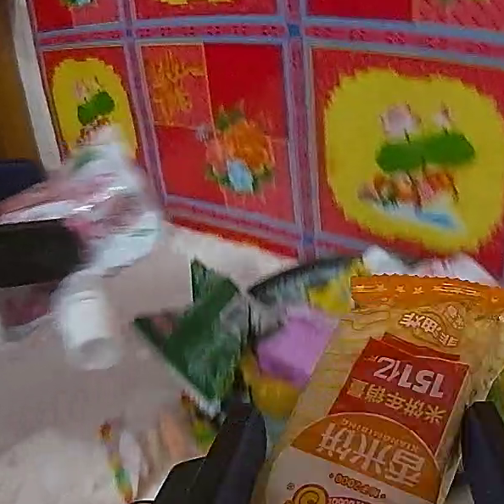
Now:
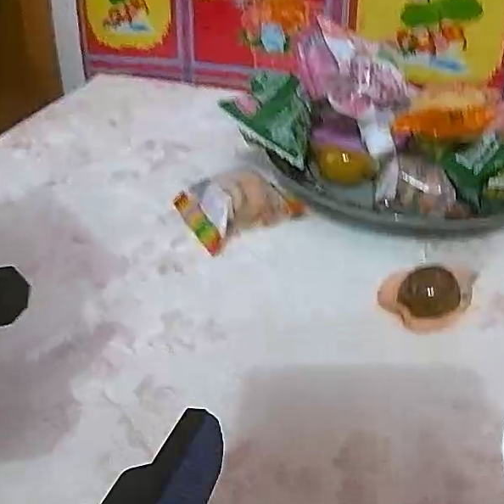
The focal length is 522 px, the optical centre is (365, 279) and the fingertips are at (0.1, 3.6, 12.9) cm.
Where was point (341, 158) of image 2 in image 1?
[274, 390]
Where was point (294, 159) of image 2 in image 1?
[209, 405]
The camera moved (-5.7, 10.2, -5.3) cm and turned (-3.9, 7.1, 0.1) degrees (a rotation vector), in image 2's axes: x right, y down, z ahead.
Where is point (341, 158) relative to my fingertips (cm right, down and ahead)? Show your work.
Match in image 1: (274, 390)
Lens distortion: small
Without the rotation = (274, 390) rotated by (3.9, -7.1, -0.1) degrees = (207, 356)
Parallax in y = 356 - 158 = 198 px
Pixels from centre = 356 - 279 = 77 px
Depth = (focal length * move down - pixels from centre * move ahead) / parallax = (522 * 10.2 - 77 * (-5.3)) / 198 = (5324.4 - (-408.1)) / 198 = 5732.5 / 198 = 29.0 cm
Right of the camera ~ -1.4 cm
Down from the camera ~ -6.9 cm
From the fingertips = (right, down, depth) - fingertips = (-1.4, -6.9, 29.0) - (0.1, 3.6, 12.9) = (-1.5, -10.5, 16.1) cm
Between the fingers? no
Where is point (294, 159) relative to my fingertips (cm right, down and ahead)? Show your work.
Match in image 1: (209, 405)
Lens distortion: significant, but it mostly cancels in the depth
Without the rotation = (209, 405) rotated by (3.9, -7.1, -0.1) degrees = (138, 373)
Parallax in y = 373 - 159 = 214 px
Pixels from centre = 373 - 279 = 94 px
Depth = (focal length * move down - pixels from centre * move ahead) / parallax = (522 * 10.2 - 94 * (-5.3)) / 214 = (5324.4 - (-498.2)) / 214 = 5822.6 / 214 = 27.2 cm
Right of the camera ~ -3.8 cm
Down from the camera ~ -6.4 cm
From the fingertips = (right, down, depth) - fingertips = (-3.8, -6.4, 27.2) - (0.1, 3.6, 12.9) = (-3.9, -10.0, 14.3) cm
Between the fingers? no
